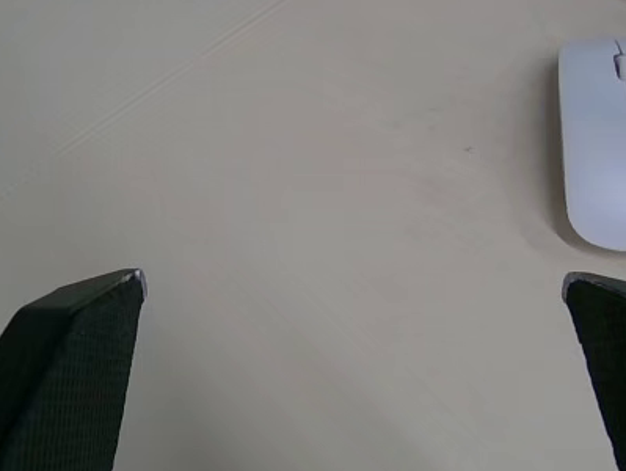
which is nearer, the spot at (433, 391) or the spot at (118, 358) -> The spot at (118, 358) is closer.
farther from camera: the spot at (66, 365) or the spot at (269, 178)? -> It's the spot at (269, 178).
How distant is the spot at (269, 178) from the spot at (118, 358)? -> That's roughly 9.1 inches.
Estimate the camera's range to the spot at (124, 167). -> 13.3 inches.
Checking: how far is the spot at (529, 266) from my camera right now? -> Approximately 10.5 inches.
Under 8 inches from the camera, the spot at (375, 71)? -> nope
